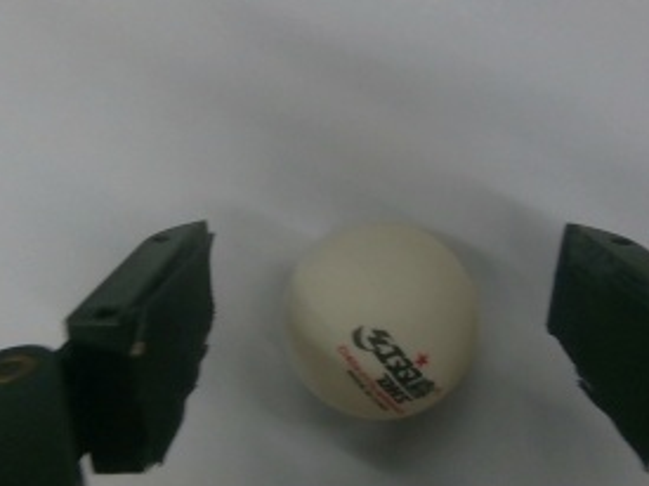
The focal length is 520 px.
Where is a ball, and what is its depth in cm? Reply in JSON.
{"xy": [383, 314], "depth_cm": 9.0}
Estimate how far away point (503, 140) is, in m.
0.142
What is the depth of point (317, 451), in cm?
12.0
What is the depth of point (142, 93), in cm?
14.2
